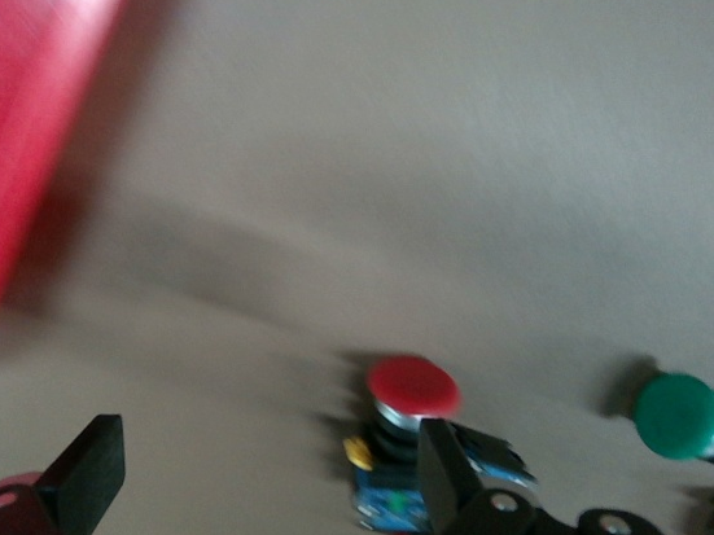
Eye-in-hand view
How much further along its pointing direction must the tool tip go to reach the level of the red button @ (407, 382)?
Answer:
5.6 cm.
